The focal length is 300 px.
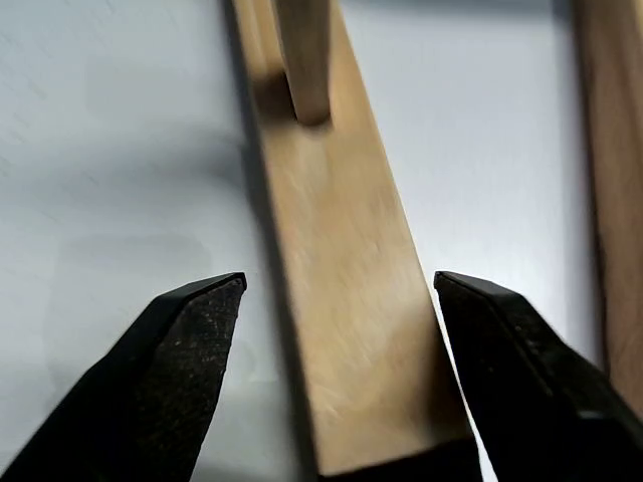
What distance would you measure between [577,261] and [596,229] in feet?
0.06

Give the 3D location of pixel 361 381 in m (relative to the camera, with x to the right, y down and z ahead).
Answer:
(0.008, 0.031, 0.079)

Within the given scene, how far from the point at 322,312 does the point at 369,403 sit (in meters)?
0.03

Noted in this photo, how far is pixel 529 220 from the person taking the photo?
0.396ft

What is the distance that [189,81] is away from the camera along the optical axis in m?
0.12

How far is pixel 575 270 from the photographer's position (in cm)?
11.7

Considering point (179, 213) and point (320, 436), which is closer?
point (320, 436)

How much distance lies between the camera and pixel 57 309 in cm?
10.1

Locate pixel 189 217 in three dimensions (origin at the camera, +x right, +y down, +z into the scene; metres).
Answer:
(-0.052, -0.016, 0.111)

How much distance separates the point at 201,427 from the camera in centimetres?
7.4

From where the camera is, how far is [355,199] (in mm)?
93

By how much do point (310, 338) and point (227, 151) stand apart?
0.08 metres

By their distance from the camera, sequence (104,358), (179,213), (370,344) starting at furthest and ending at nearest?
(179,213) > (370,344) > (104,358)

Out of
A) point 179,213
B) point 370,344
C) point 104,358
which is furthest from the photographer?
point 179,213

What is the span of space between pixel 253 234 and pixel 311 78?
0.177 ft

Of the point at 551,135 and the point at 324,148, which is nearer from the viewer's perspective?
the point at 324,148

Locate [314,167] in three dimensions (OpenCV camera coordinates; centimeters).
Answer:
(-0.5, -2.9, 9.3)

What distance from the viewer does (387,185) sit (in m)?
0.10

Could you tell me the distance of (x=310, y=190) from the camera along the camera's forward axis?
92 millimetres

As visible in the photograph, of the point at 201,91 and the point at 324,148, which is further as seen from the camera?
the point at 201,91

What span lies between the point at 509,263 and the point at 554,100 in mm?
77

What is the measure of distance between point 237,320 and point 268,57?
89 millimetres

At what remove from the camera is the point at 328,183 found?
0.304 feet
